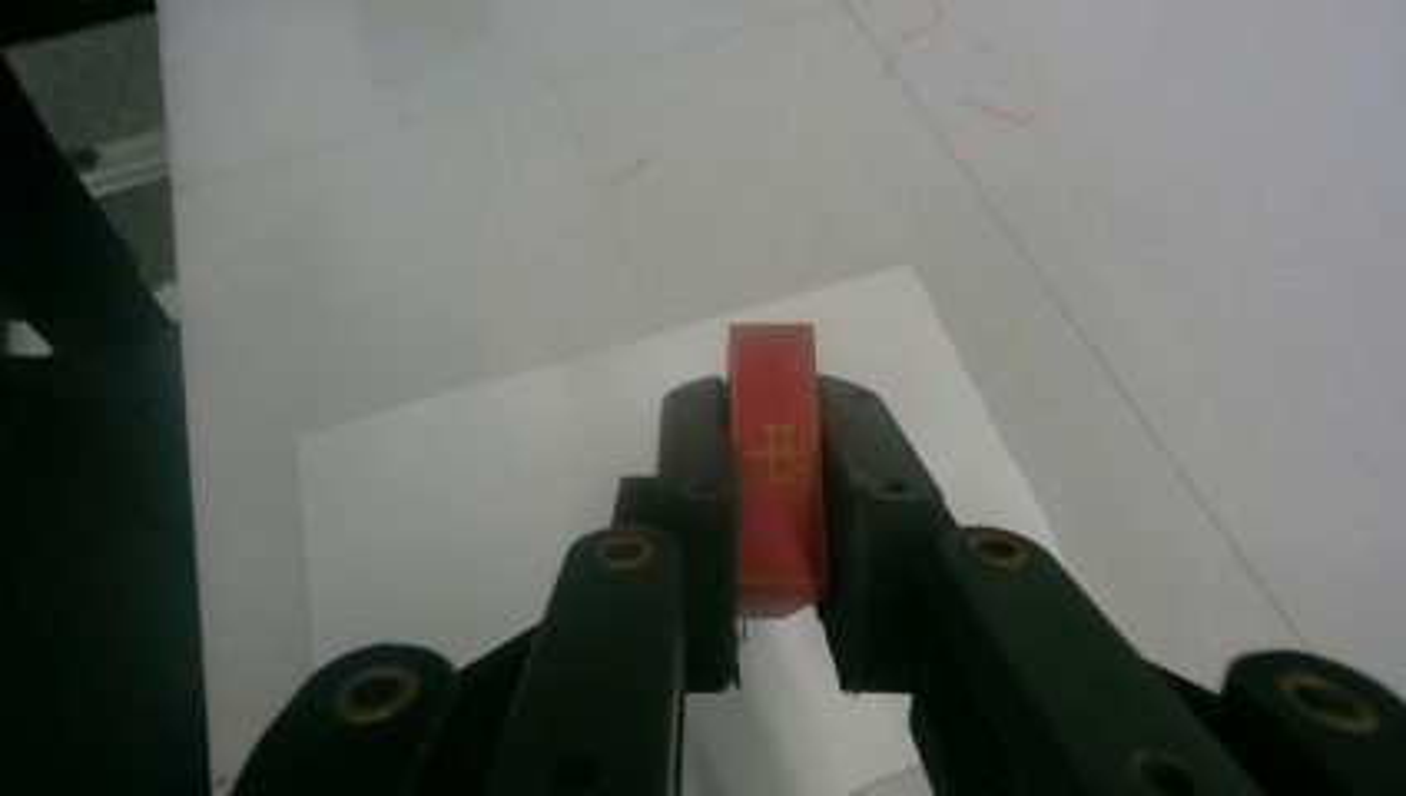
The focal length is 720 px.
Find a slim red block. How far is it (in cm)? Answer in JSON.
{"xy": [774, 456], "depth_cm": 9.0}
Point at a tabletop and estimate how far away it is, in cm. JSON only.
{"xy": [1158, 200], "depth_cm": 18.4}
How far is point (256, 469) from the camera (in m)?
0.156
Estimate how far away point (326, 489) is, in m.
0.154
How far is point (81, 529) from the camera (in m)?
0.172
